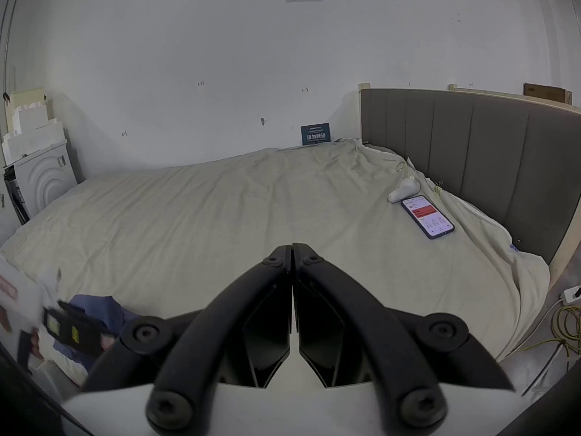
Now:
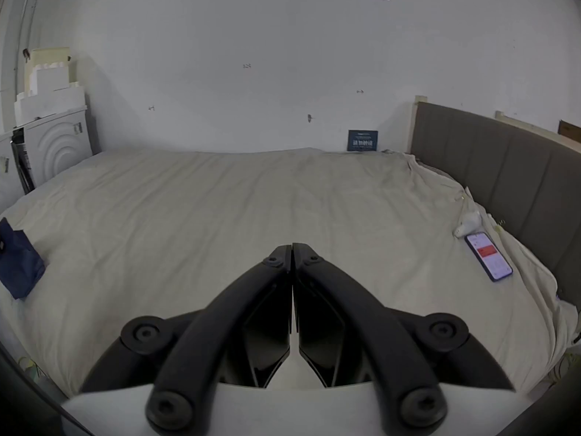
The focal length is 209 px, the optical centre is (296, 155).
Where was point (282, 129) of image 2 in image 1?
[240, 135]
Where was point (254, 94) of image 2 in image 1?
[210, 107]
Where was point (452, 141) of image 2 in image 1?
[390, 119]
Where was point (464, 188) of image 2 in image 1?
[405, 159]
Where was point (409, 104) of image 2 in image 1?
[354, 92]
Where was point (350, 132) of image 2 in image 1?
[302, 128]
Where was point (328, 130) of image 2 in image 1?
[282, 129]
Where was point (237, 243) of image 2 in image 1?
[195, 228]
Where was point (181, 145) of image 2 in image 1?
[155, 163]
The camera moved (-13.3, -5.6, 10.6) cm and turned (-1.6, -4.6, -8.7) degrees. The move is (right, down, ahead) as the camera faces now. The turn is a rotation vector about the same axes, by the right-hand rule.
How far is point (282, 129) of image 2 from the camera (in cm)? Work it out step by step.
Match in image 1: (240, 135)
Lens distortion: small
Without the rotation = (240, 135) rotated by (1.6, 4.6, 8.7) degrees = (261, 123)
Disparity in x = 261 - 282 = -21 px
Pixels from centre = 261 - 296 = -35 px
Depth = (focal length · move right - pixels from centre · move ahead) / disparity = (209 · (-13.3) - (-35) · 10.6) / (-21) = (-2779.7 - (-371)) / (-21) = -2408.7 / (-21) = 114.7 cm
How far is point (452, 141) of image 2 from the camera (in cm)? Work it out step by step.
Match in image 1: (390, 119)
Lens distortion: too large to triangulate
Depth by eye ≈ 68.0 cm
